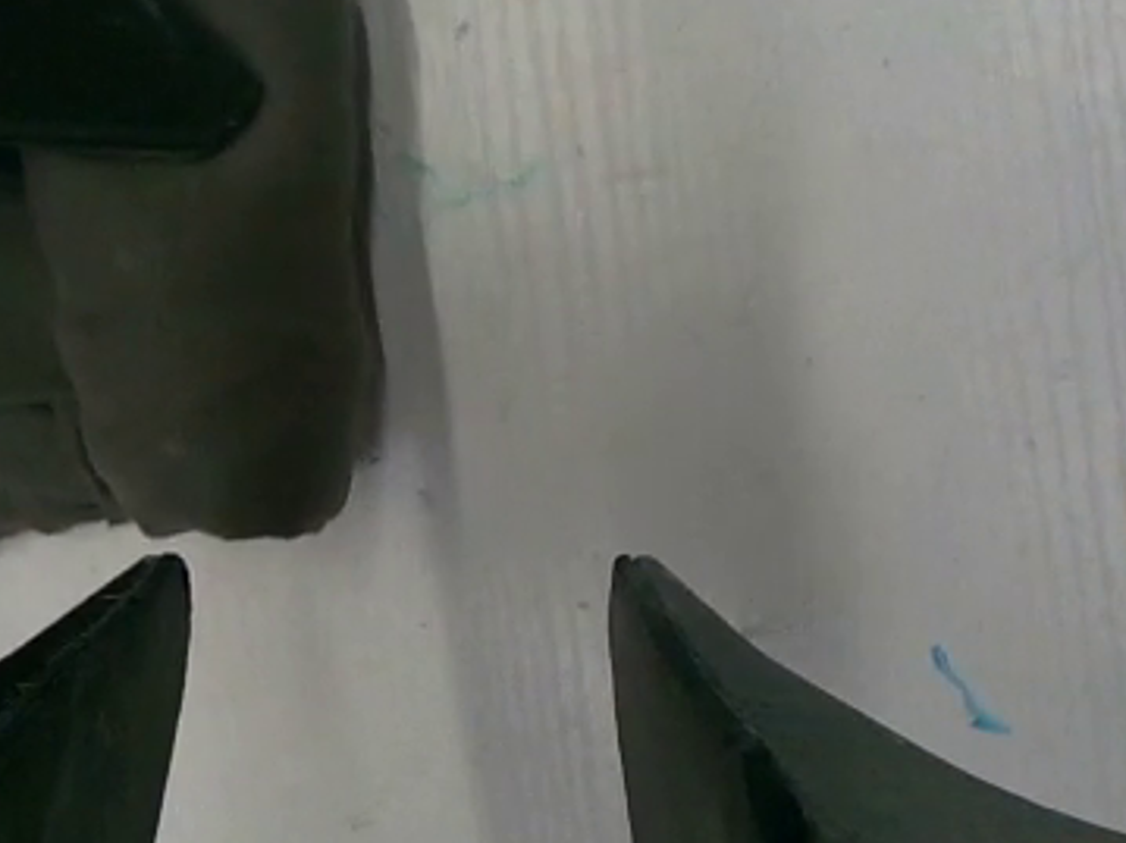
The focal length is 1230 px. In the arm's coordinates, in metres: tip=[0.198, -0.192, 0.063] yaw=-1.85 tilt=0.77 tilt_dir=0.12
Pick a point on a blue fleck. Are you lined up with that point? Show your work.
Blue fleck: pixel (986, 719)
Going straight down, the gripper lands at: (533, 471)
Gap right in the picture ~ 0.071 m
Gap up in the picture ~ -0.033 m
Picture right, in the arm's axes = (cos(yaw), sin(yaw)) = (cos(-1.85), sin(-1.85)) = (-0.276, -0.961)
Picture up, in the arm's axes = (-sin(yaw), cos(yaw)) = (0.961, -0.276)
Move = gap right * picture right + gap up * picture up = 0.071 * (-0.276, -0.961) + (-0.033) * (0.961, -0.276) = (-0.051, -0.059) m
New position = tip + move = (0.198, -0.192) + (-0.051, -0.059) = (0.147, -0.251) m
Distance to move = sqrt((-0.051)**2 + (-0.059)**2) = 0.078 m
Lined up (within 0.02 m)? 0.078 >= 0.02, so no
